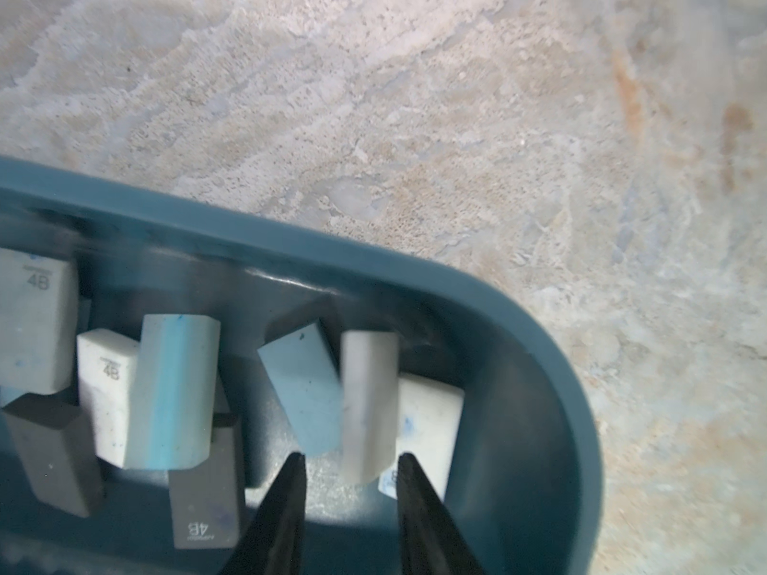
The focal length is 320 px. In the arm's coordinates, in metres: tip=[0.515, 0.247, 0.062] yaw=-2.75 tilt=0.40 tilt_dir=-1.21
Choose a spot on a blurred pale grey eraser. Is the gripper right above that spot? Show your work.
Blurred pale grey eraser: at (368, 399)
Going straight down, the gripper lands at: (356, 455)
Offset right in the picture ≈ 0.004 m
Offset up in the picture ≈ 0.016 m
Picture right, in the arm's axes = (cos(yaw), sin(yaw)) = (cos(-2.75), sin(-2.75)) = (-0.924, -0.382)
Picture up, in the arm's axes = (-sin(yaw), cos(yaw)) = (0.382, -0.924)
Move = offset right × picture right + offset up × picture up = 0.004 × (-0.924, -0.382) + 0.016 × (0.382, -0.924) = (0.002, -0.016) m
Target = tip + move = (0.515, 0.247) + (0.002, -0.016) = (0.517, 0.231) m
Distance to move = √(0.002² + (-0.016)²) = 0.016 m
Lined up (within 0.02 m)? 0.016 < 0.02, so yes
